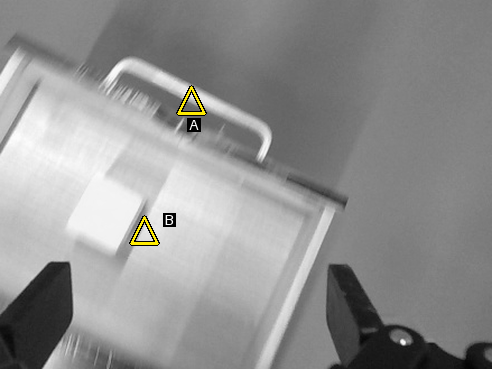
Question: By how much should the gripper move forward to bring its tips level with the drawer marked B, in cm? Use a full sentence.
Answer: The approach depth from the fingertips to the drawer marked B is about 22.9 centimeters.

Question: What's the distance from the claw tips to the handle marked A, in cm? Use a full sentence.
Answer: The handle marked A sits 39.8 centimeters from the gripper's fingertips.

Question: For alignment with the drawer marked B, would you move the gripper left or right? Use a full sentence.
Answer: To line up with the drawer marked B, the gripper must shift left.

